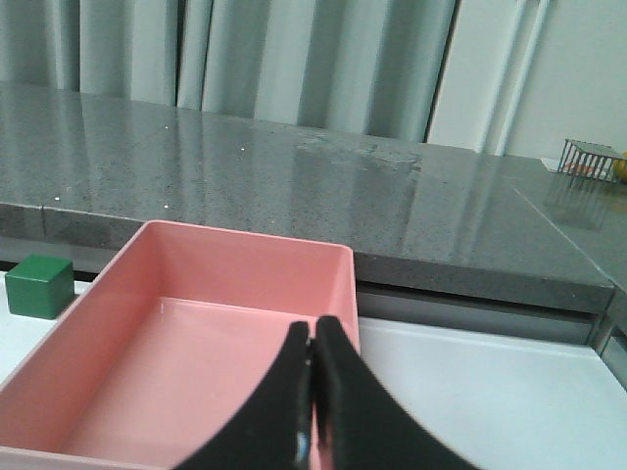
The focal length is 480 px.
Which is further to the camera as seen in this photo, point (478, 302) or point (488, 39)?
point (488, 39)

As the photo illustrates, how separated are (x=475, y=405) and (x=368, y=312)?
171 mm

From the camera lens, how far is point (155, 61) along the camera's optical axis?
113.4cm

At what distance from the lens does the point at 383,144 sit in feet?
3.639

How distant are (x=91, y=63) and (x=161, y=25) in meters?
0.193

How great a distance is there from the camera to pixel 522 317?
0.607m

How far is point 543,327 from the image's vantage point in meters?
0.611

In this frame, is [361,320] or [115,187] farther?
[115,187]

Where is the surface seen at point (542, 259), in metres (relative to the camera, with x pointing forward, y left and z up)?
(0.615, -0.286, -0.045)

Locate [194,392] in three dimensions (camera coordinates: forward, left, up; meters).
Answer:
(0.458, 0.116, -0.159)

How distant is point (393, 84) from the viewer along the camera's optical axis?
1.188m

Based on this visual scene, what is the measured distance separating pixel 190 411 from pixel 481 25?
3.260 feet

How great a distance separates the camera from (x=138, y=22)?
1.110 m

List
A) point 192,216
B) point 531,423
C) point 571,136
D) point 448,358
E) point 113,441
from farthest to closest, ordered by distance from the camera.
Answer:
point 571,136 → point 192,216 → point 448,358 → point 531,423 → point 113,441

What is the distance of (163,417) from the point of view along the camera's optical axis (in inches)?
16.79

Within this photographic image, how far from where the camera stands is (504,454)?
1.449 ft

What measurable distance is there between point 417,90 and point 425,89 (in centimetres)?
2.0

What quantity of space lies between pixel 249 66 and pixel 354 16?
27.8cm

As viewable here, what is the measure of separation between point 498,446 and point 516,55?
89.5 centimetres

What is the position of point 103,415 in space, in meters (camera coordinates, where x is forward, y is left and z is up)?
(0.420, 0.185, -0.166)

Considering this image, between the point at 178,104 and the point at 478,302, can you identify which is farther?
the point at 178,104

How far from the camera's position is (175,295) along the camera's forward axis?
1.933 feet

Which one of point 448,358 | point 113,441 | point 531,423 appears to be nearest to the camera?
point 113,441
